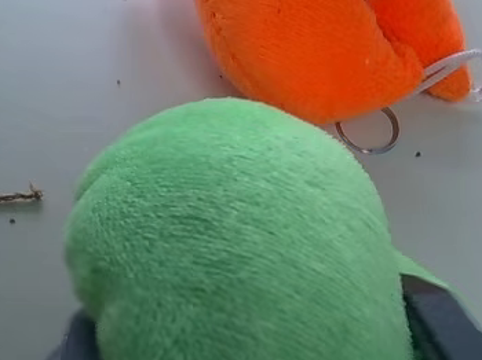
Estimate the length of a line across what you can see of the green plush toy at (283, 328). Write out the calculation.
True size ≈ 4.3 cm
Endpoints: (97, 328), (408, 328)
Size in the image = 408 − 97 = 311 px
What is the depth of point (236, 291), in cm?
6.7
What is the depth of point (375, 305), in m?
0.071
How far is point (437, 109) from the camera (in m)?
0.159
